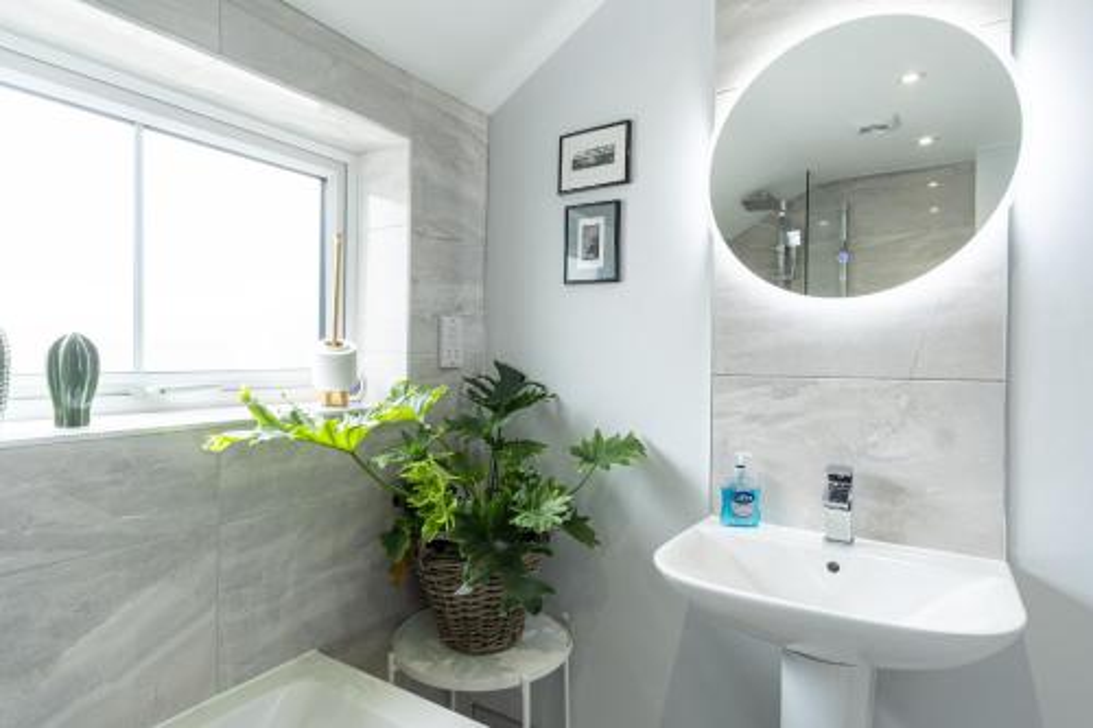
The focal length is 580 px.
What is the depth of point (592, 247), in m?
1.615
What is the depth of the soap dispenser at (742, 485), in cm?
131.4
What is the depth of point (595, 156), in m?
1.591
